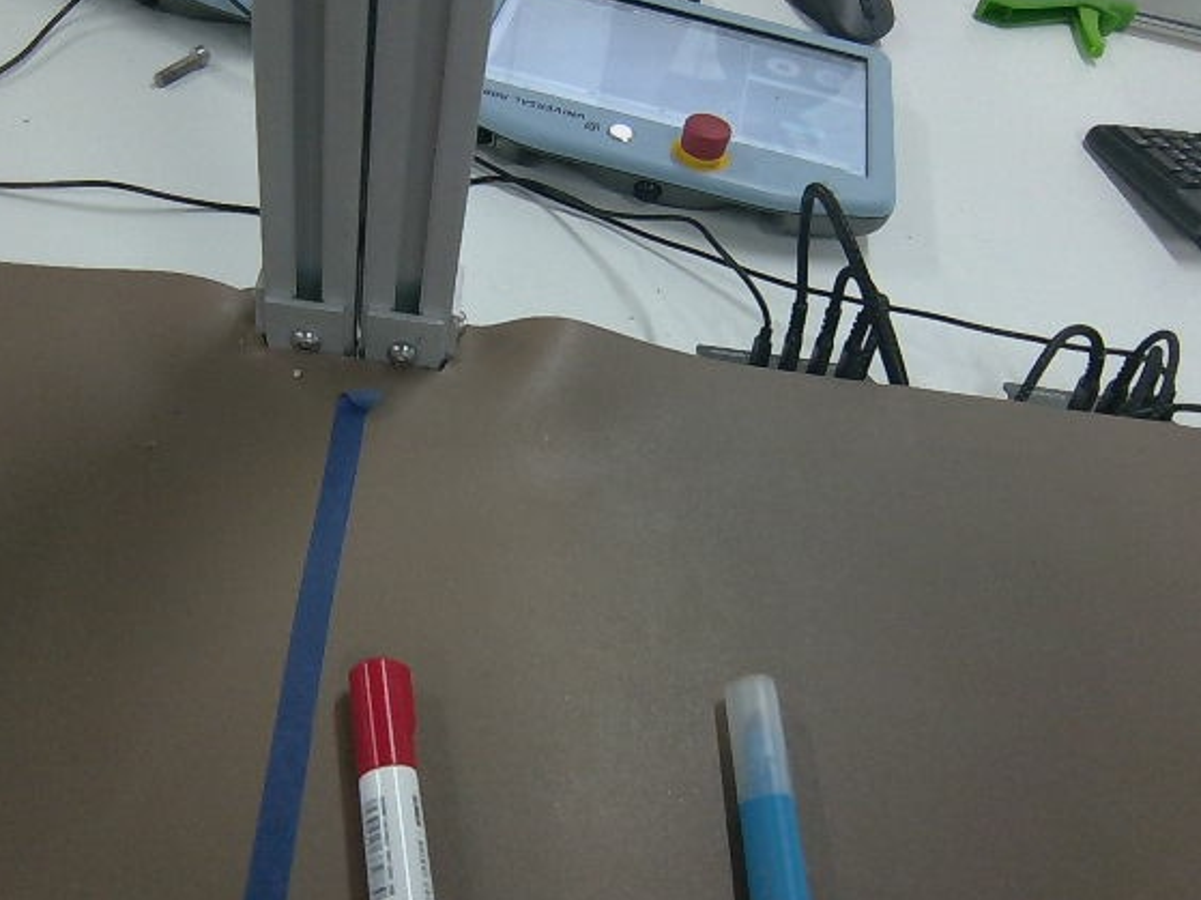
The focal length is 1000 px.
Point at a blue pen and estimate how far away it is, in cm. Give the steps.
Location: (776, 873)
Edge pixels: (744, 847), (800, 839)
Apparent size = sqrt((800 - 744)**2 + (847 - 839)**2) = 57 px
Actual size ~ 1.5 cm
Depth = focal length * actual size / apparent size = 1000 * 1.5 / 57 = 26.3 cm
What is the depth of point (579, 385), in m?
0.365
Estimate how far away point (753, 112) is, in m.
0.657
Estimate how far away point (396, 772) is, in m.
0.252
